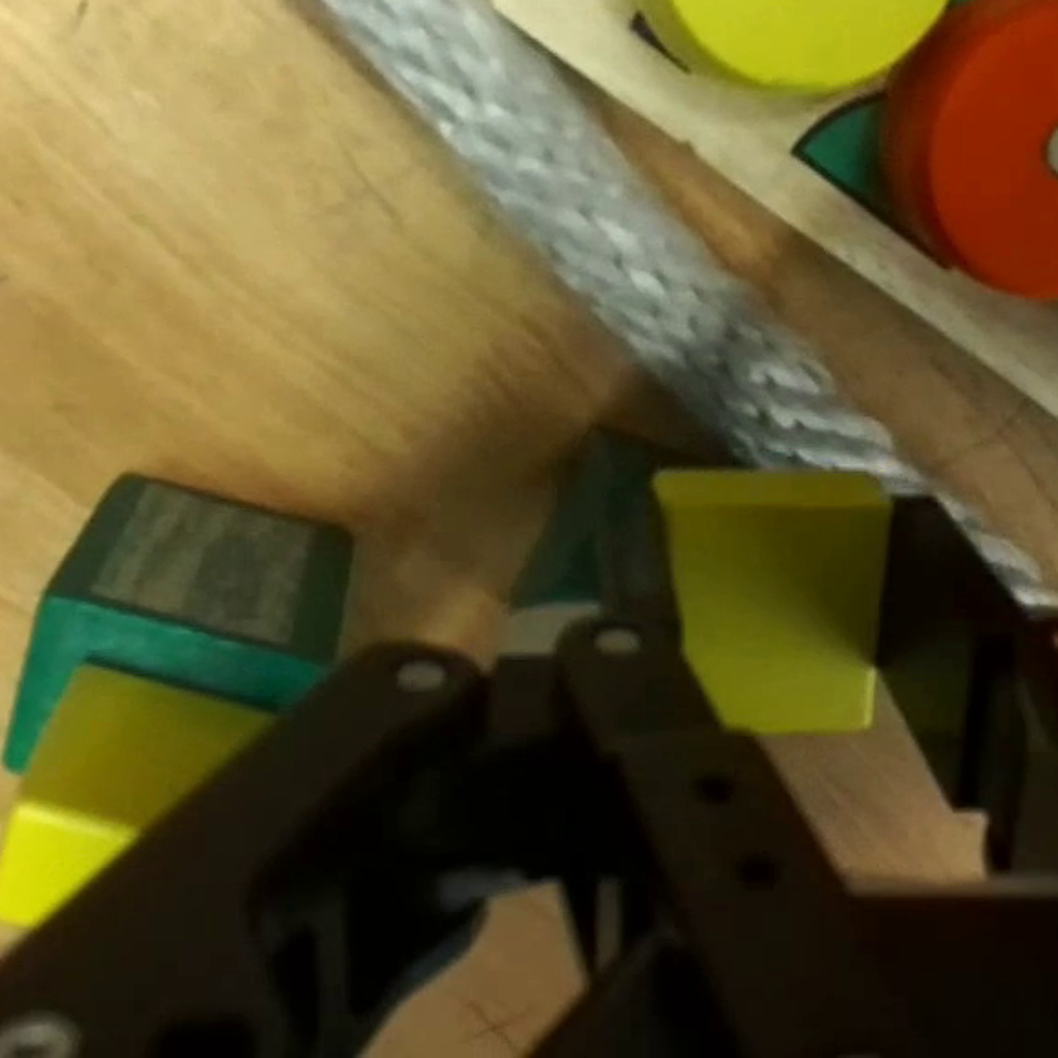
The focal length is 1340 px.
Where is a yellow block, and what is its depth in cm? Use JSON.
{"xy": [775, 534], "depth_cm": 16.0}
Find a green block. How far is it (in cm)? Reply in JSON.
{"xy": [200, 589], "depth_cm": 17.2}
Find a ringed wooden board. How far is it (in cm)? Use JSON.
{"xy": [565, 0], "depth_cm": 16.9}
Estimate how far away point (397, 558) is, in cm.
20.5
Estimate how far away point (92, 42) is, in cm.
17.8
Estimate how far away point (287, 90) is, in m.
0.18
